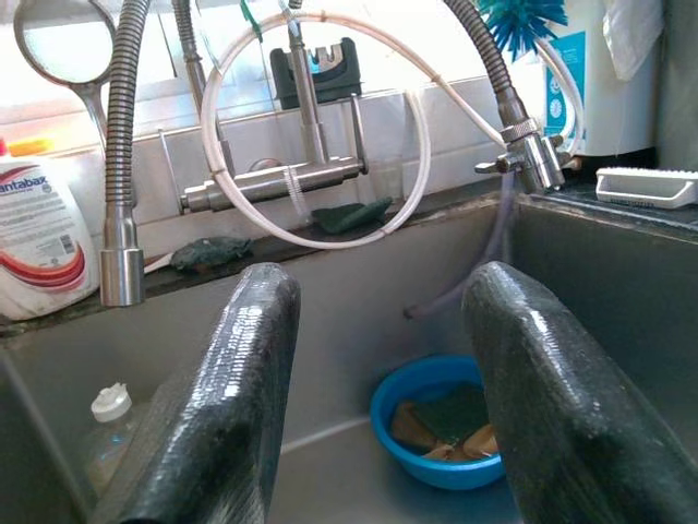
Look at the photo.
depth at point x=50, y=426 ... 38.9 cm
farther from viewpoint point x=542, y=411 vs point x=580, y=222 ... Point x=580, y=222
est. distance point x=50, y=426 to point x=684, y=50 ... 63.4 cm
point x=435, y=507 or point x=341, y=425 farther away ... Point x=341, y=425
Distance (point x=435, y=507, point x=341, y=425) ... 13.7 cm
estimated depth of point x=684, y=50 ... 35.4 cm
